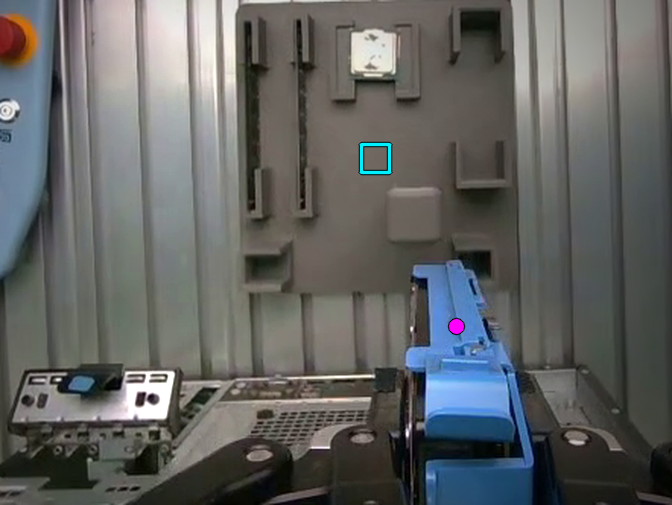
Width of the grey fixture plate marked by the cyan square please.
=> roughly 195 millimetres
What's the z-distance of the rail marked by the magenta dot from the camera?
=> roughly 173 millimetres
